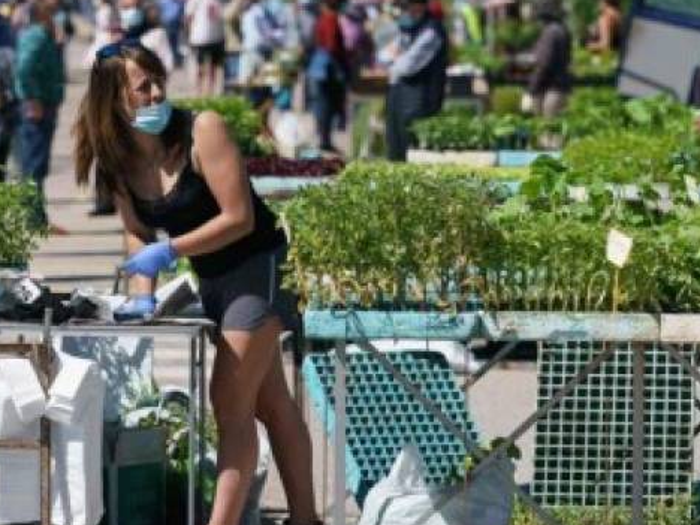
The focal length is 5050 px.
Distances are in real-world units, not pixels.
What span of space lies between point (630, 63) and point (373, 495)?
29.8 meters

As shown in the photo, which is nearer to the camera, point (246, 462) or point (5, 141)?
point (246, 462)

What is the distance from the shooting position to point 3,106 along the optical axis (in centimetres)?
3391

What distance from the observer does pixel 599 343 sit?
17.3 meters

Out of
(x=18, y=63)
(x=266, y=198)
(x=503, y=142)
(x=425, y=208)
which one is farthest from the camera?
(x=18, y=63)

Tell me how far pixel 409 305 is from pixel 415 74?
2197 cm

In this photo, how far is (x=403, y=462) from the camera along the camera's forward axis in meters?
16.0

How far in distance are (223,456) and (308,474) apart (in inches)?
20.3

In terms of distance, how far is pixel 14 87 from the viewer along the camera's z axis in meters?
37.5

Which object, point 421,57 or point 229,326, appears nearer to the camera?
point 229,326

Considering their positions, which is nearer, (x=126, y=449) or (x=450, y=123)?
(x=126, y=449)

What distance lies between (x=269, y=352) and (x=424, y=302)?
959 millimetres

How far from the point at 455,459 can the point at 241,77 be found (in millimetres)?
44085

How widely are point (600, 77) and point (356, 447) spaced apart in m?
33.7

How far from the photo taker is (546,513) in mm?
15807

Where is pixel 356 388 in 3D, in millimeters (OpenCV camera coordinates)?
(23, 426, 17150)

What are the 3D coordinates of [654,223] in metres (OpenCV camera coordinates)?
(1.03, -0.13, 17.06)

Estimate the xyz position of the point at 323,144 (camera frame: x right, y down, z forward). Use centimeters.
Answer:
(-26, -117, 4999)

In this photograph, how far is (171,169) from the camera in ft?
53.6

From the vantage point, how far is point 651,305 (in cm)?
1550

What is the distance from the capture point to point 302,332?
54.8 feet

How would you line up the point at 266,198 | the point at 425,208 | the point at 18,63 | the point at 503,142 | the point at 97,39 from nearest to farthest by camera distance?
the point at 425,208
the point at 266,198
the point at 503,142
the point at 18,63
the point at 97,39

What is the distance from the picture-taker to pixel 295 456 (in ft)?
55.2
